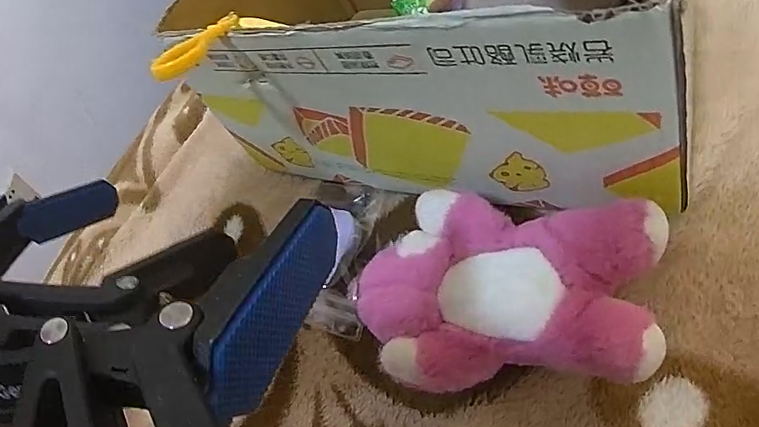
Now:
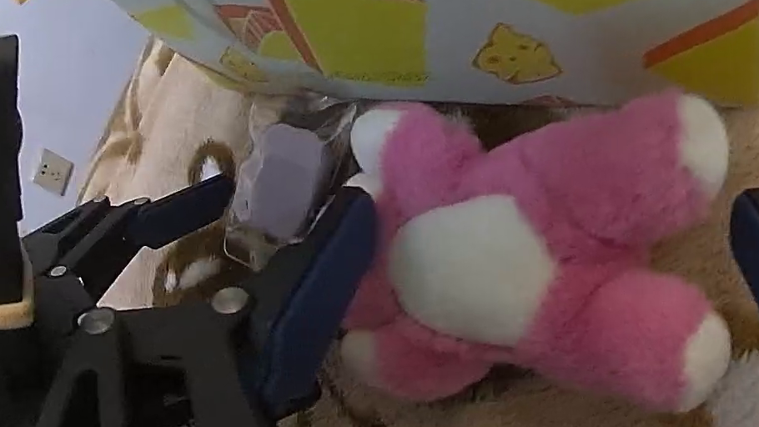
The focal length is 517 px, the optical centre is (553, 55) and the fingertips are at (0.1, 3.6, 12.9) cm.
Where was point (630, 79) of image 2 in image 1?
[594, 193]
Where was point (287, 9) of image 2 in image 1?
[361, 122]
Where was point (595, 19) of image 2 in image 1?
[576, 156]
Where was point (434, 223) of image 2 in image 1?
[485, 261]
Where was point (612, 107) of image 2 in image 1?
[585, 206]
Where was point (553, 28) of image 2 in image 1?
[549, 158]
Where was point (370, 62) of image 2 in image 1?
[410, 166]
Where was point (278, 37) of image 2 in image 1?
[342, 138]
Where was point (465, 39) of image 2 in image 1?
[489, 159]
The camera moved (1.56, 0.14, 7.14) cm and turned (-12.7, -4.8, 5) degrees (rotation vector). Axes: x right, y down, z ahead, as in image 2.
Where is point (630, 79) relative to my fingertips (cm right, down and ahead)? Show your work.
Match in image 1: (594, 193)
Lens distortion: small
Corrected for the turn = (594, 193) rotated by (12.7, 4.8, -5) degrees = (643, 70)
Parallax in x = 643 − 630 = 13 px
Pixels from centre = 643 − 553 = 90 px
Depth = (focal length × move right − pixels from centre × move ahead) ÷ parallax = (517 × 1.56 − 90 × 7.14) ÷ 13 = (806.52 − 642.6) ÷ 13 = 163.92 ÷ 13 = 12.6 cm
Right of the camera = (x − centre x) × depth ÷ focal length = (630 − 553) × 12.6 ÷ 517 = 1.9 cm
Down from the camera = (y − centre y) × depth ÷ focal length = (79 − 55) × 12.6 ÷ 517 = 0.6 cm
Offset = (right, down, depth) − fingertips = (1.9, 0.6, 12.6) − (0.1, 3.6, 12.9) = (1.8, -3.0, -0.3) cm
Between the fingers? no
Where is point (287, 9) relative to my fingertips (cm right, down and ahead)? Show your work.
Match in image 1: (361, 122)
Lens distortion: too large to triangulate
Depth ≈ 13.1 cm
Right of the camera ≈ -7.5 cm
Down from the camera ≈ -1.3 cm
Offset = (right, down, depth) − fingertips = (-7.5, -1.3, 13.1) − (0.1, 3.6, 12.9) = (-7.6, -4.9, 0.2) cm
Between the fingers? no
